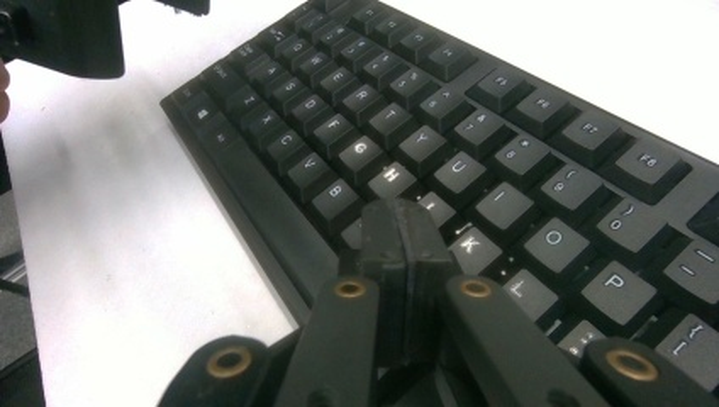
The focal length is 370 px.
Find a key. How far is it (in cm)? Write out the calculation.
Pixel: (619, 299)
Opposite edges: (597, 321), (640, 278)
Size in the image = sqrt((640 - 597)^2 + (321 - 278)^2) = 61 px
True size ≈ 1.6 cm
Depth = focal length * true size / size in the image = 370 * 1.6 / 61 = 9.7 cm
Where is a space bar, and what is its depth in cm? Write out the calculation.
Pixel: (306, 256)
Opposite edges: (260, 232), (296, 207)
Size in the image = sqrt((296 - 260)^2 + (232 - 207)^2) = 44 px
True size ≈ 1.6 cm
Depth = focal length * true size / size in the image = 370 * 1.6 / 44 = 13.5 cm
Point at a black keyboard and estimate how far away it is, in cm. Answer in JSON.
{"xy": [355, 111], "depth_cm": 15.4}
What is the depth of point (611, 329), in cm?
9.4
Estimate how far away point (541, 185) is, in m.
0.12
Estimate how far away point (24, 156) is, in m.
0.23
